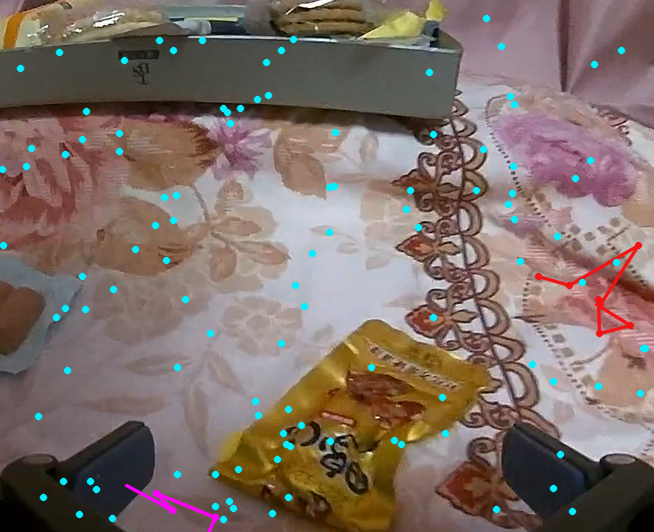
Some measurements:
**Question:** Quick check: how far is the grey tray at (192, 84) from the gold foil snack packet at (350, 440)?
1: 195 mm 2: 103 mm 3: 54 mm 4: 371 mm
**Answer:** 1

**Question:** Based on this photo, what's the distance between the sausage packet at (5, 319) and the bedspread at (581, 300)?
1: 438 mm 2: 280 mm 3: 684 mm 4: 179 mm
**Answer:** 2

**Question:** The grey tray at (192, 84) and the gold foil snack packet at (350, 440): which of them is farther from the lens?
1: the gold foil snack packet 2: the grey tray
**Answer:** 2

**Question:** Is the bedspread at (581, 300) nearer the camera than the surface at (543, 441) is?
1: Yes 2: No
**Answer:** 2

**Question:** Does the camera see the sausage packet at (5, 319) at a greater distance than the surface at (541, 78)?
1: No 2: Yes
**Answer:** 1

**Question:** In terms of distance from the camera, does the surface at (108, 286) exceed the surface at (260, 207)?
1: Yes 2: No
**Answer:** 2

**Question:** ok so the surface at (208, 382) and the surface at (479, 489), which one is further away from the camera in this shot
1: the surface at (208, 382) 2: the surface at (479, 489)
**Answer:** 1

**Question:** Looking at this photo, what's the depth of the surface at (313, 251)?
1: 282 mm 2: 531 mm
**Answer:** 1

